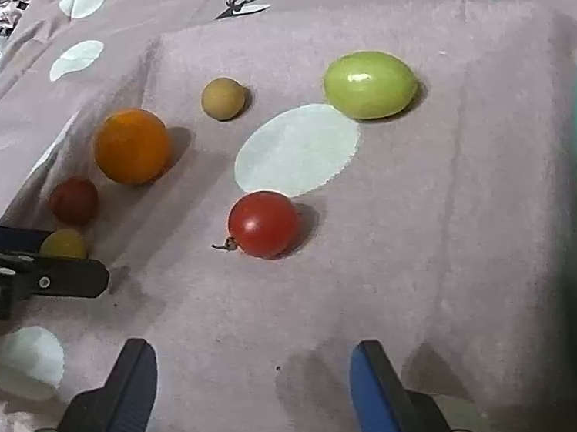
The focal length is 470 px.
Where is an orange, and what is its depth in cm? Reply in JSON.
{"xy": [132, 144], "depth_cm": 25.7}
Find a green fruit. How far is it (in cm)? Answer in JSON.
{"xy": [363, 85], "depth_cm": 21.9}
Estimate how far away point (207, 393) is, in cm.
17.4
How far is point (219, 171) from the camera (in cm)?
26.0
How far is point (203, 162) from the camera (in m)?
0.270
